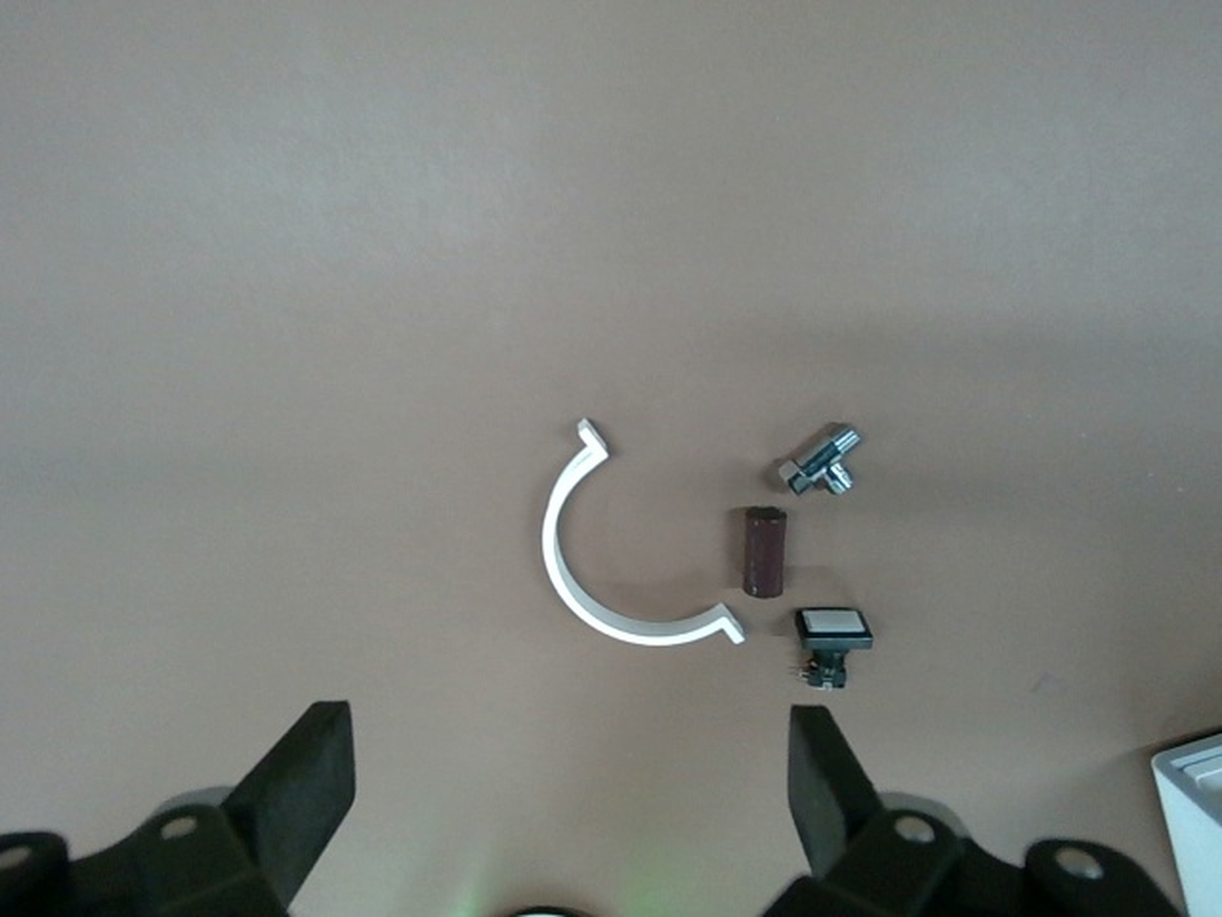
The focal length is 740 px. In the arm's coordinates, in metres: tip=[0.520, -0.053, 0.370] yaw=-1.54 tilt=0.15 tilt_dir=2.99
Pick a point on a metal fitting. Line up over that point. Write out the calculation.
Metal fitting: pixel (816, 469)
Spot straight below the gripper: (616, 430)
Offset right in the picture ≈ 0.139 m
Offset up in the picture ≈ -0.026 m
Picture right, in the arm's axes = (cos(yaw), sin(yaw)) = (cos(-1.54), sin(-1.54)) = (0.031, -1.000)
Picture up, in the arm's axes = (-sin(yaw), cos(yaw)) = (1.000, 0.031)
Move = offset right × picture right + offset up × picture up = 0.139 × (0.031, -1.000) + (-0.026) × (1.000, 0.031) = (-0.022, -0.140) m
Goal = tip + move = (0.520, -0.053) + (-0.022, -0.140) = (0.498, -0.193) m
Distance to move = √((-0.022)² + (-0.140)²) = 0.142 m
Lined up before the move (within 0.02 m)? 0.142 ≥ 0.02, so no
